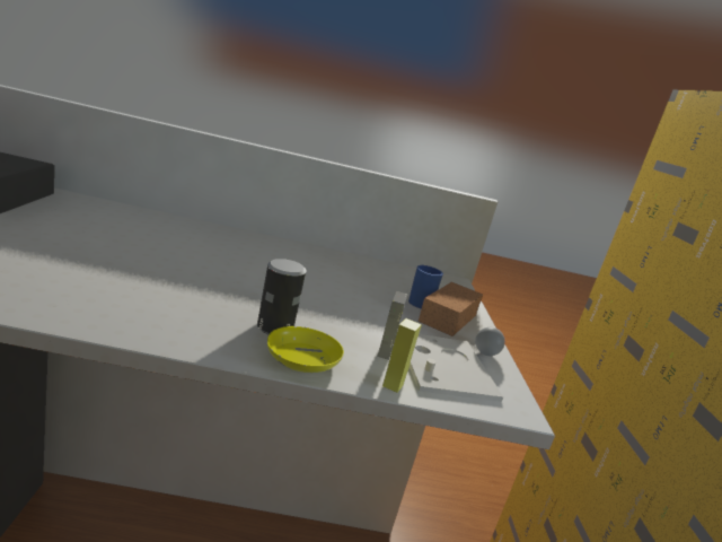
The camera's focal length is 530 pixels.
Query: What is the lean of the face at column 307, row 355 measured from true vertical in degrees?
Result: 90°
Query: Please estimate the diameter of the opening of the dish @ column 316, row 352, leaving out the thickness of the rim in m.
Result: 0.122 m
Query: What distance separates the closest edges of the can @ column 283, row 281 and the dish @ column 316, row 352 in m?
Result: 0.007 m
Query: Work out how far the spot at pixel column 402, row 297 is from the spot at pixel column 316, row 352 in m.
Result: 0.175 m
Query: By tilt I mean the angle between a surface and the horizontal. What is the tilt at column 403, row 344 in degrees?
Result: 90°
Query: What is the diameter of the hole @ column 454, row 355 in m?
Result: 0.053 m
